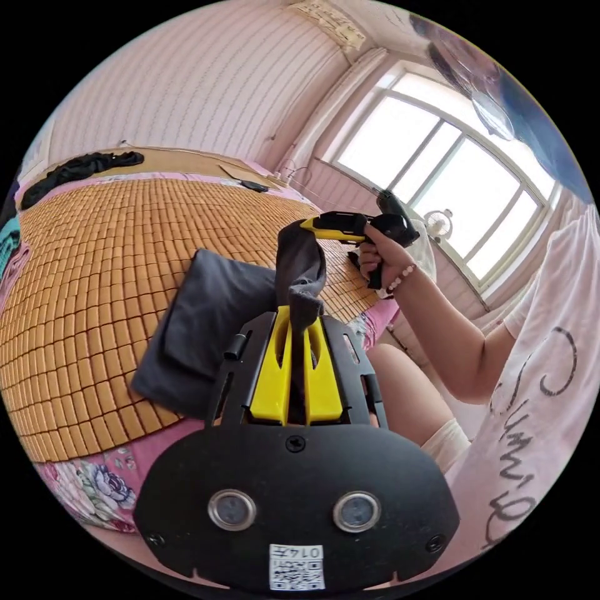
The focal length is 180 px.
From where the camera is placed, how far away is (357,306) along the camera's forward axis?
1.643ft

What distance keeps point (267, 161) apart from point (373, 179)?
118.7 cm

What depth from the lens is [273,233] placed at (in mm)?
548

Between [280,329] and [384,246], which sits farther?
[384,246]

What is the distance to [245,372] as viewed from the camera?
73mm

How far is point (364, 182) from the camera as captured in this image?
1460 mm

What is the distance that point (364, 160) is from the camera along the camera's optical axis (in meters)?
1.44

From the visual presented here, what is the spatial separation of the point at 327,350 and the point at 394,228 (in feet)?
0.82

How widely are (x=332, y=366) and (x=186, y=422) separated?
18.8 centimetres

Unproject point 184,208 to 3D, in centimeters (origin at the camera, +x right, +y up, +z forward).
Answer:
(-34.9, 28.7, 39.7)

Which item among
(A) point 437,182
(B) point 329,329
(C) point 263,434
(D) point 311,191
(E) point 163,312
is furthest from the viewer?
(D) point 311,191

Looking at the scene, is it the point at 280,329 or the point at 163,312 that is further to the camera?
the point at 163,312

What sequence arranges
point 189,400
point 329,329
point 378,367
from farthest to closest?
point 378,367 → point 189,400 → point 329,329

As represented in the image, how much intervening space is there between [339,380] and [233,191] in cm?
86.2

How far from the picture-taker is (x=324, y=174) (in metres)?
1.59

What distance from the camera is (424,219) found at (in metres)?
1.23

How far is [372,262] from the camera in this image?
27.2 centimetres

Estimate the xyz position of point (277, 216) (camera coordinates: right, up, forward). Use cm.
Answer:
(-10.9, 37.0, 66.6)

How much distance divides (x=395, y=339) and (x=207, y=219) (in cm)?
179.5

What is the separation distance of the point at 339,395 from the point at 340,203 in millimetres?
1929

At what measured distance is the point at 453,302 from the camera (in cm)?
124.9

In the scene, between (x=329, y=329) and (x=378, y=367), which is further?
(x=378, y=367)

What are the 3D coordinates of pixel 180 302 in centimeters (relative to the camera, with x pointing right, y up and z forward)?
(-18.9, 0.6, 23.3)
